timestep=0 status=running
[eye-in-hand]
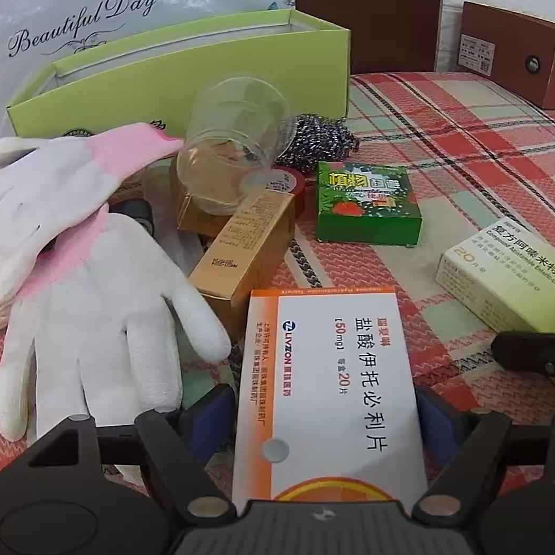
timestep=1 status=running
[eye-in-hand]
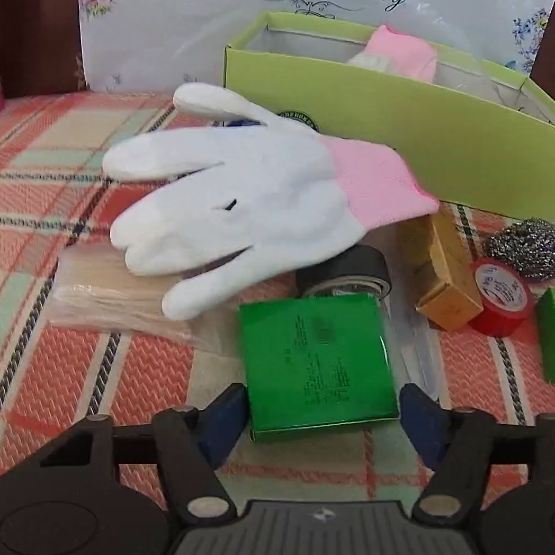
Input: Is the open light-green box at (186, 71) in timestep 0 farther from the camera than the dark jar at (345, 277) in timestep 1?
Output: Yep.
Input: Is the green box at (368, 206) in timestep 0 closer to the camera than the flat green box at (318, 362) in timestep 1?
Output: Nope.
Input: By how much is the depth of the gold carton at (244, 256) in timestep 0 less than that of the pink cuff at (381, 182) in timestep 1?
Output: 2.7 cm.
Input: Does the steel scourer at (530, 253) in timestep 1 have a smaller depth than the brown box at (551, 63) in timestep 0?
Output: Yep.
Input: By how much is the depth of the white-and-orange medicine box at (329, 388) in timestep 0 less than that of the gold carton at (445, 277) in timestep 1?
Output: 4.5 cm.
